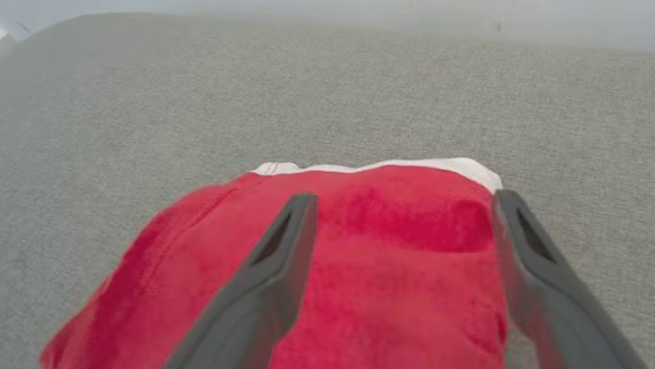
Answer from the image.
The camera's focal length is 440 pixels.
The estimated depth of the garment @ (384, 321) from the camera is 16.7 cm.
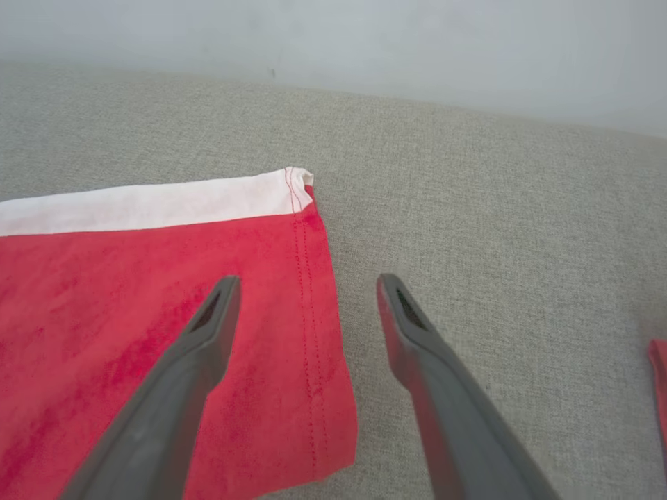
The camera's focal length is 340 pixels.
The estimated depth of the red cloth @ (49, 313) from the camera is 16.7 cm.
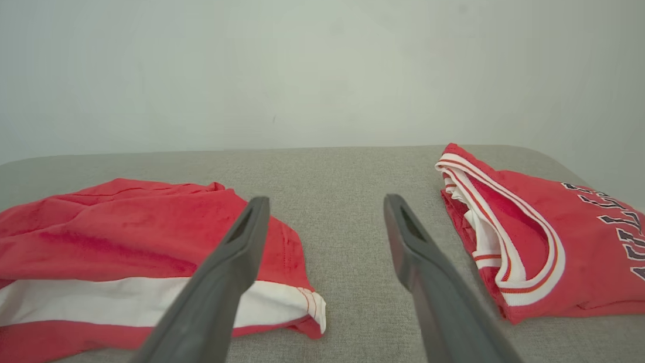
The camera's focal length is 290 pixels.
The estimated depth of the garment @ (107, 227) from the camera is 22.4 cm.
